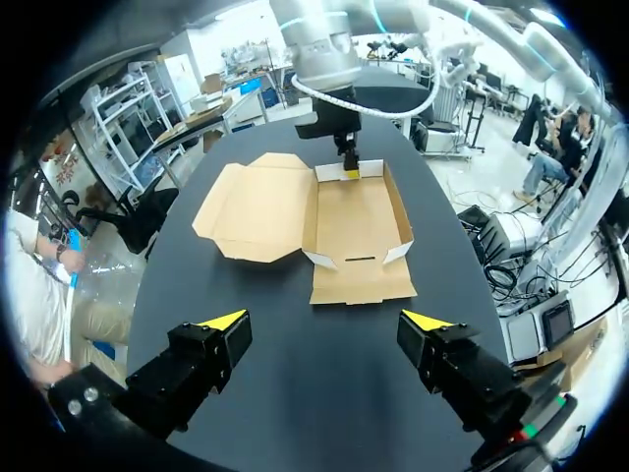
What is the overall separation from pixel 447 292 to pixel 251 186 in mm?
376

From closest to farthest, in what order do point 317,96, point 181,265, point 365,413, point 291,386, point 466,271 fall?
point 365,413, point 291,386, point 317,96, point 466,271, point 181,265

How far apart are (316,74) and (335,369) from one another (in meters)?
0.393

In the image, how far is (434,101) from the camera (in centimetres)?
137.3

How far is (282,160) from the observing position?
41.2 cm

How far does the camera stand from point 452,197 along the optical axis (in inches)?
53.03

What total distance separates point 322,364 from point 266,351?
0.079 metres

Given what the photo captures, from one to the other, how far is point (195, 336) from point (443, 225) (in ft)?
1.238

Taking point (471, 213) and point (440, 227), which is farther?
point (471, 213)

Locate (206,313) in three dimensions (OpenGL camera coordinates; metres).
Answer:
(-0.195, -0.117, -0.293)

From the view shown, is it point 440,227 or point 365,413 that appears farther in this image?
point 440,227

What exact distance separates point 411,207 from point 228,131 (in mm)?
1334

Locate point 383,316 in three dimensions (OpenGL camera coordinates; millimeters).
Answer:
(81, -98, -258)

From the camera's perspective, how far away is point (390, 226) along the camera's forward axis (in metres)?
0.339

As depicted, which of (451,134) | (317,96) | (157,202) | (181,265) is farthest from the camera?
(451,134)

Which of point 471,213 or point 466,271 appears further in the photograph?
point 471,213

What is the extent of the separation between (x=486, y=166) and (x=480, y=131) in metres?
1.066

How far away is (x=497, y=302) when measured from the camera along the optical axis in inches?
29.62

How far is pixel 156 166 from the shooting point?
2.062 meters

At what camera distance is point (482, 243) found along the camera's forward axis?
0.967 m

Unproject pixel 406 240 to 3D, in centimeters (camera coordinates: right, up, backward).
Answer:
(12.7, 0.4, -30.2)

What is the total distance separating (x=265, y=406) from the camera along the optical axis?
203 millimetres

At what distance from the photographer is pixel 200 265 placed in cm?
35.2
